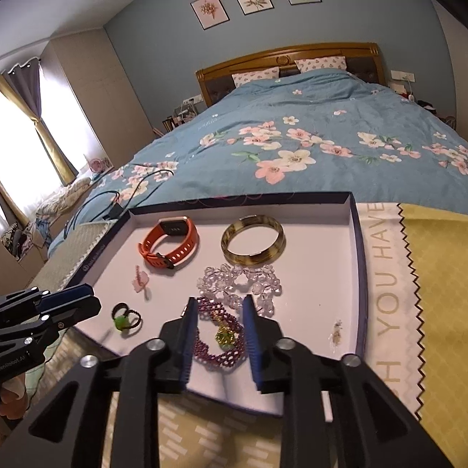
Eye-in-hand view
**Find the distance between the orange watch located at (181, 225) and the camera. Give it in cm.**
Approximately 24.6 cm.

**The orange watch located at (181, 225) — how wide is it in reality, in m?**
Approximately 0.066 m.

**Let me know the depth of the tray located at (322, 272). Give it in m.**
Approximately 0.165 m.

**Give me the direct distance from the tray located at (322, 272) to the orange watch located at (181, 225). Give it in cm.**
Approximately 15.6 cm.

